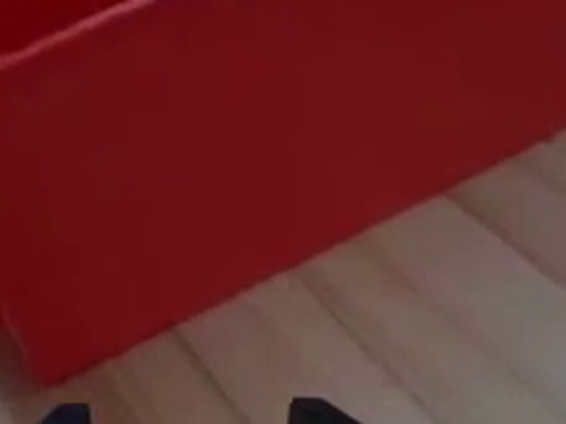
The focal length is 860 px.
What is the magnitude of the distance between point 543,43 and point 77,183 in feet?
0.460

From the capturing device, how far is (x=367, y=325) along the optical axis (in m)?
0.235

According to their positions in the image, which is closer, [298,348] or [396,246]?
[298,348]

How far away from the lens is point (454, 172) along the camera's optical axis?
0.271 m

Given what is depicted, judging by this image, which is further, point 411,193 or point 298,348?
point 411,193

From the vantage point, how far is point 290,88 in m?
0.205

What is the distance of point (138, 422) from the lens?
0.693 ft

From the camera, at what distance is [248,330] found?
0.234 meters

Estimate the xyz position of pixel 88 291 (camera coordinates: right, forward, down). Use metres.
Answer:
(-0.047, 0.201, 0.019)

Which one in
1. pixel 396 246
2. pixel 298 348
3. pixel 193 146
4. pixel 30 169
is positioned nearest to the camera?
pixel 30 169

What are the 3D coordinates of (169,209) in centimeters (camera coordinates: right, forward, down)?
(-2.7, 20.3, -0.1)

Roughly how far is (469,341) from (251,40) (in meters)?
0.097

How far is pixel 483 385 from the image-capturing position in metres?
0.220

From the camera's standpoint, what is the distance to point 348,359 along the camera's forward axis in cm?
22.7

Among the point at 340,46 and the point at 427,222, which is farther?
the point at 427,222

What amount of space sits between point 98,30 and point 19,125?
2.3cm

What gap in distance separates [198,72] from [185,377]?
82mm

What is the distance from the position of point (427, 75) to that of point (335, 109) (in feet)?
0.095

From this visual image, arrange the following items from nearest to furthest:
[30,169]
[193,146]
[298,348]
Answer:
[30,169], [193,146], [298,348]

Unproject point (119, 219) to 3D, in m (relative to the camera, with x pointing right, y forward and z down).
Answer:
(-0.037, 0.194, 0.002)

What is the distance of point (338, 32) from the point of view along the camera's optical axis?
8.06 inches

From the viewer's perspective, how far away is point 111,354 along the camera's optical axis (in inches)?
8.72

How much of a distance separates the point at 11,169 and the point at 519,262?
14.6 cm
